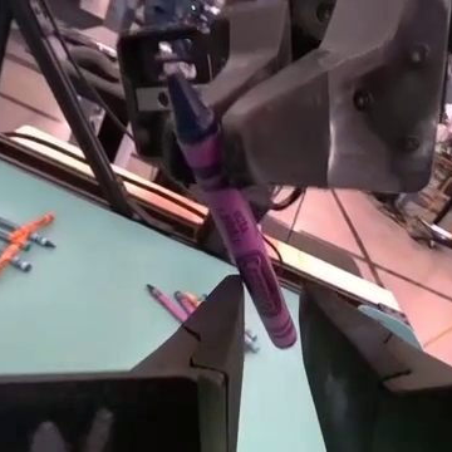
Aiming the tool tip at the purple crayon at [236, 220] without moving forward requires 12 millimeters left and 17 millimeters up.
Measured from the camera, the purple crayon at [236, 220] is 117 millimeters away.
